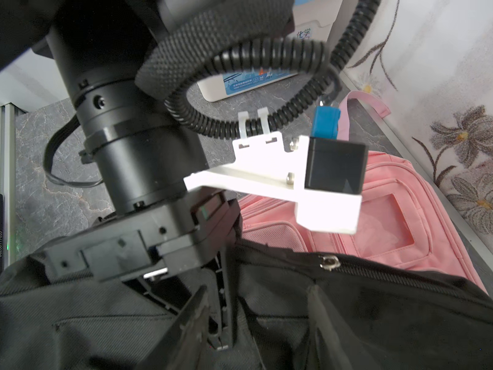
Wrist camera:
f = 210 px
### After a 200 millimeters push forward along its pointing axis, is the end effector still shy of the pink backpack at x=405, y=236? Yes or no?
no

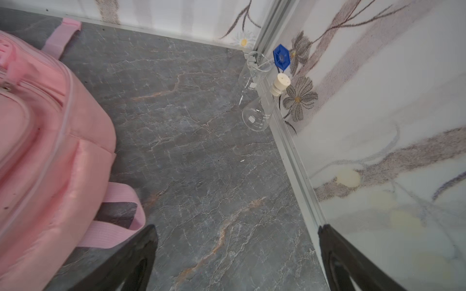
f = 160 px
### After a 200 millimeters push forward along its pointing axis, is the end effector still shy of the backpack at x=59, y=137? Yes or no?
no

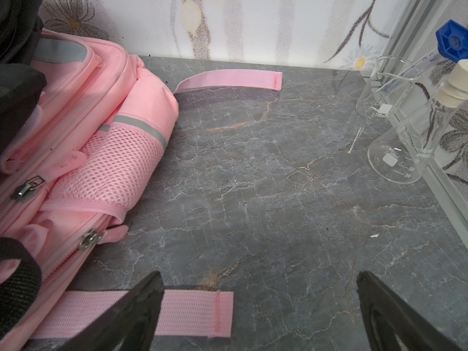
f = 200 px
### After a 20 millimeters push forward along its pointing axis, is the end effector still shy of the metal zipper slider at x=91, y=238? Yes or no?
yes

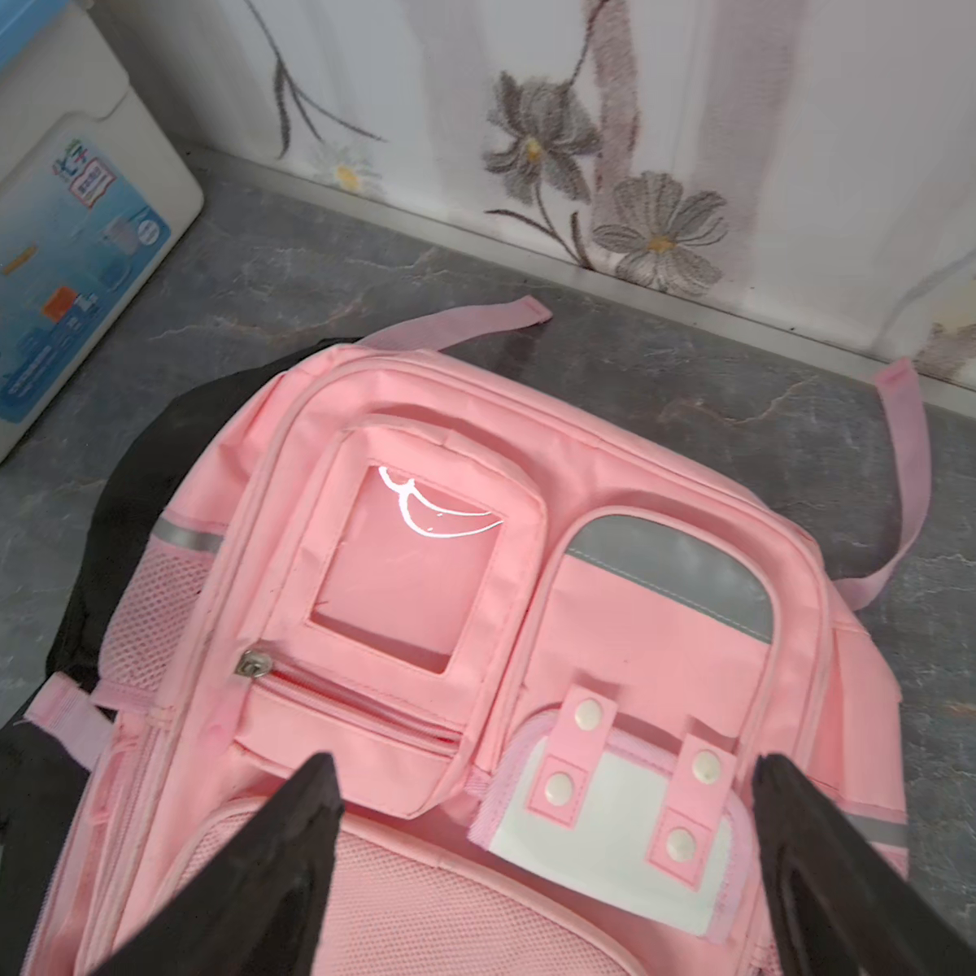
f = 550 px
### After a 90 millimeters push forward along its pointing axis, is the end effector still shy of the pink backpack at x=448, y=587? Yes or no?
yes

